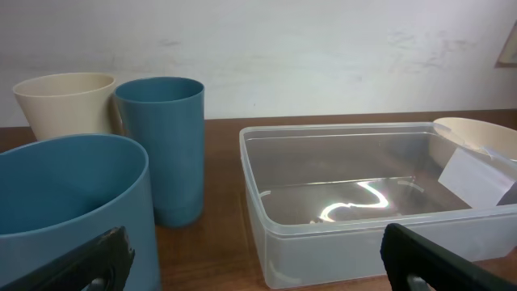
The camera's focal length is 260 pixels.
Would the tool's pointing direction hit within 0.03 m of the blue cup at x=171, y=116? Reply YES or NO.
NO

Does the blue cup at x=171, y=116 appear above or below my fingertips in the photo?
above

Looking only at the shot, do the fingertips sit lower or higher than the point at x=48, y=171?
lower

